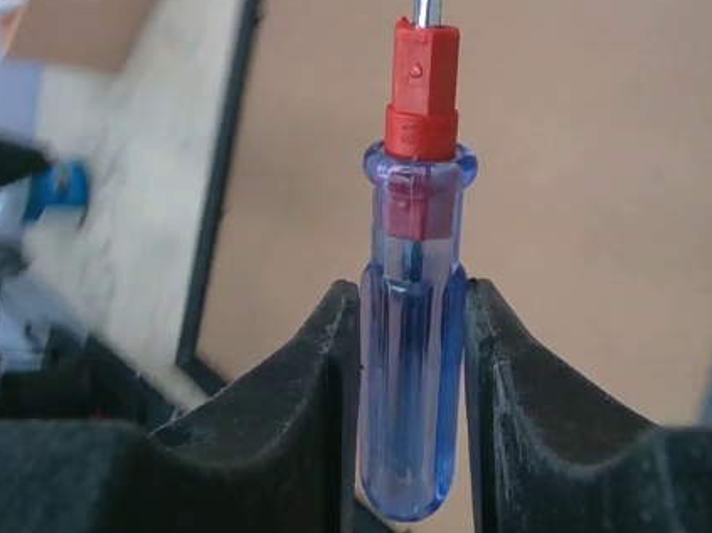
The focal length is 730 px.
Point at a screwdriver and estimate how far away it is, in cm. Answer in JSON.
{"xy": [421, 168], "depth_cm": 12.7}
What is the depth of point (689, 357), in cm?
23.4
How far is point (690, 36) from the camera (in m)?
0.24
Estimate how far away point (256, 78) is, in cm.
42.5
